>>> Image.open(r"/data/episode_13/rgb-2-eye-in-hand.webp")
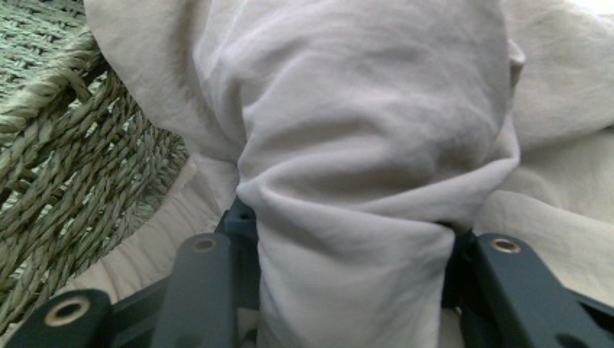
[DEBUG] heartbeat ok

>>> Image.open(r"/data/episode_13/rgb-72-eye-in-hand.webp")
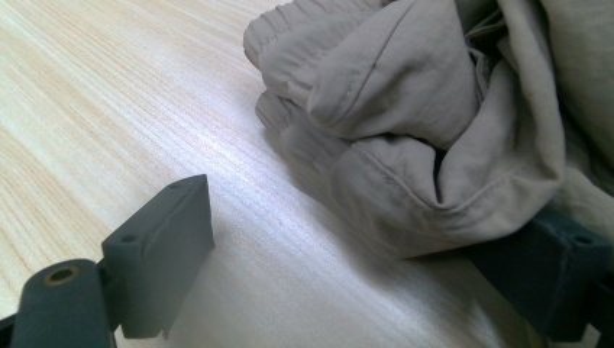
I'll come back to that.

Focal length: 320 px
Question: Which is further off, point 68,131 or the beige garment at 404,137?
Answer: The farther one is point 68,131.

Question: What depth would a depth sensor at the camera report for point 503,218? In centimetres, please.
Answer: Roughly 6.6 centimeters from the viewpoint.

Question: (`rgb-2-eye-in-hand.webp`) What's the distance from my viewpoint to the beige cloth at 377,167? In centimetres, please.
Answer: It's 5.9 centimeters away.

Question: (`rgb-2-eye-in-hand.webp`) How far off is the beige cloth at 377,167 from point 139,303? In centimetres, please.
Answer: About 5.4 centimeters apart.

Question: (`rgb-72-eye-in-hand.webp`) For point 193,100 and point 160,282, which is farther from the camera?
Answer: Point 193,100, it's more distant.

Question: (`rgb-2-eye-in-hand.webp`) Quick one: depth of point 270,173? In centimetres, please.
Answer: That's 6.3 centimeters.

